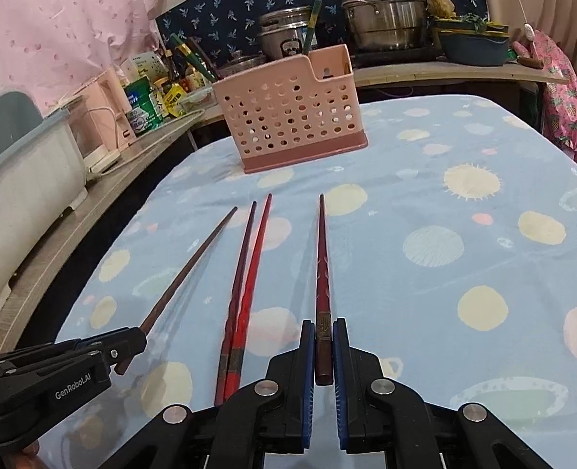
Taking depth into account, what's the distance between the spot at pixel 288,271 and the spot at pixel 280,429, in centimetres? 18.6
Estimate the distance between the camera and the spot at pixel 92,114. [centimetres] 63.4
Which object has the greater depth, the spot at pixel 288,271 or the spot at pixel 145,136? spot at pixel 145,136
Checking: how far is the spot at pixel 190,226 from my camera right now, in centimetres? 36.5
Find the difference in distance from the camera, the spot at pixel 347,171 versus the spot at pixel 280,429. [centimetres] 28.3
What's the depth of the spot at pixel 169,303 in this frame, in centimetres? 26.5
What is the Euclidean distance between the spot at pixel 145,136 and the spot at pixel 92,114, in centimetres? 18.8
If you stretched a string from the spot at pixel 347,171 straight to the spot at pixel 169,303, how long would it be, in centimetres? 24.6
